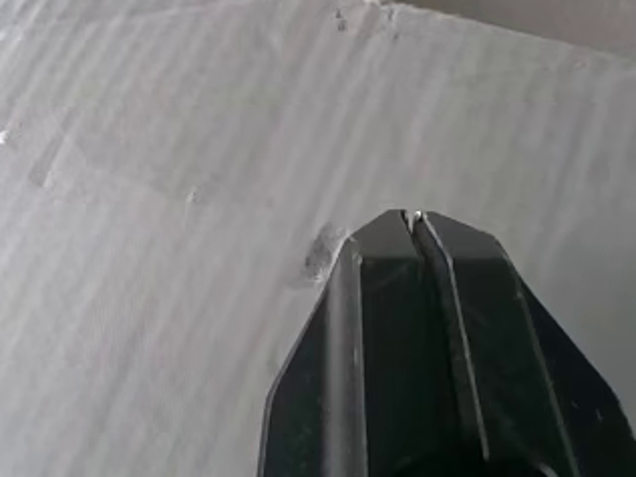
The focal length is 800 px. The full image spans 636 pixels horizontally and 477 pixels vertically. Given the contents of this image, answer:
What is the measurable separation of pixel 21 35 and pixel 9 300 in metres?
0.046

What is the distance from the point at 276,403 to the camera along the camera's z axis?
0.253 ft

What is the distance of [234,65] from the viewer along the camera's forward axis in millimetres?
119

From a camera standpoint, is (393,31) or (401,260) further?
(393,31)

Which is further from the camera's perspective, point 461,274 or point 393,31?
point 393,31

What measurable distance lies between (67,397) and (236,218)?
3.1 cm

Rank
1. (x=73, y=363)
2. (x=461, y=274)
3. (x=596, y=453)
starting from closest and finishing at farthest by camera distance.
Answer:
(x=596, y=453) < (x=461, y=274) < (x=73, y=363)

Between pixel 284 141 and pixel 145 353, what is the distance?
3.5cm

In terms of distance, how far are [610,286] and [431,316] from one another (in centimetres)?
3.7

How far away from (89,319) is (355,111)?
0.151 ft

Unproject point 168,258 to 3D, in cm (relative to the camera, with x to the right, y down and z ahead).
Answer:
(-2.0, 0.3, 10.8)

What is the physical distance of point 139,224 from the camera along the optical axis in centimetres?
11.1

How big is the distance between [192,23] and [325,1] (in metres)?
0.021

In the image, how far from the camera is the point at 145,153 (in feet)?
0.378

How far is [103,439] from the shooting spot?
100mm

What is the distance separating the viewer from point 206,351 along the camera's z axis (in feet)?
0.335

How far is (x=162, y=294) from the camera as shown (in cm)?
10.6

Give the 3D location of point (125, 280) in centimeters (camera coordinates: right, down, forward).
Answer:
(-2.6, 0.6, 10.8)

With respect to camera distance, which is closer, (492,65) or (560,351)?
(560,351)

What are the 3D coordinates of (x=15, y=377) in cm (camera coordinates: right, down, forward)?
(-3.9, 1.8, 10.5)

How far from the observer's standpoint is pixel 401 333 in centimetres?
7.1

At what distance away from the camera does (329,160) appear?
111mm

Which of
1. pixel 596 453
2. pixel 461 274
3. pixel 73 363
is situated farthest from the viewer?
pixel 73 363
